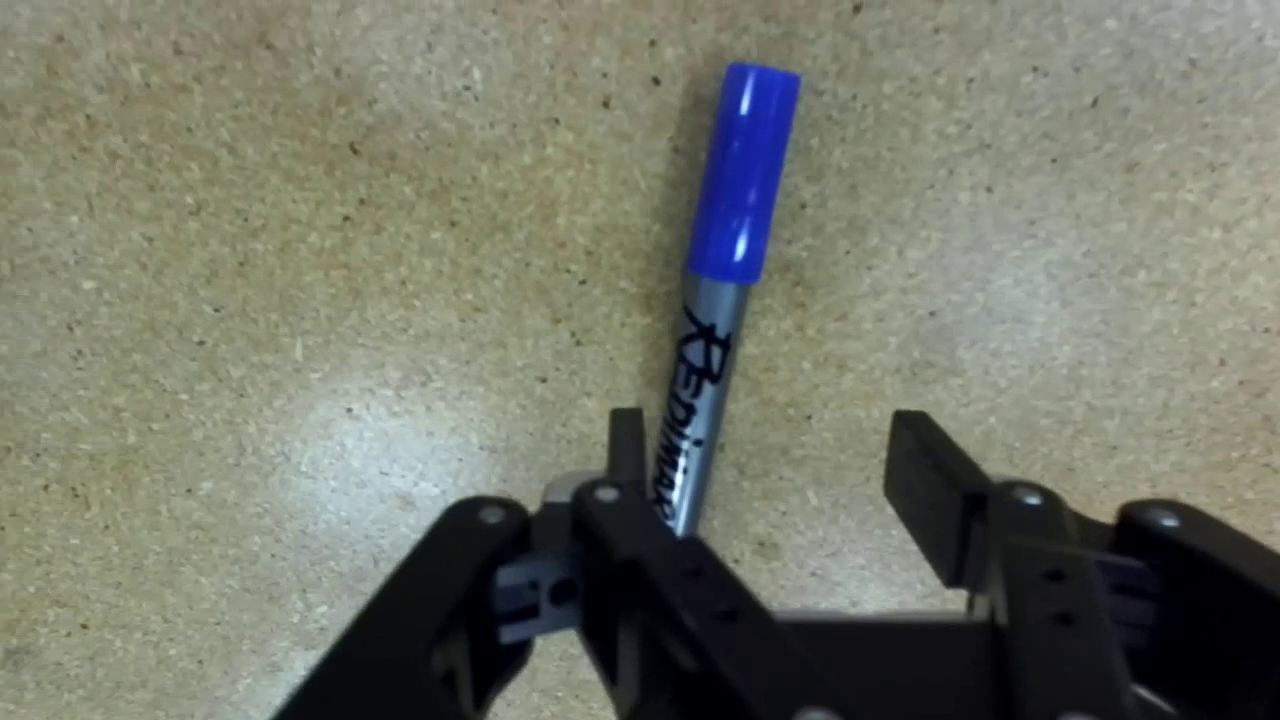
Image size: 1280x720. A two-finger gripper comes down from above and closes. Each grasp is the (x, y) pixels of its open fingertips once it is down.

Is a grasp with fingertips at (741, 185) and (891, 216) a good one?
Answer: No

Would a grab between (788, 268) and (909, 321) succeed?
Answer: No

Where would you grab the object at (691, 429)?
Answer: [[633, 290], [785, 313]]

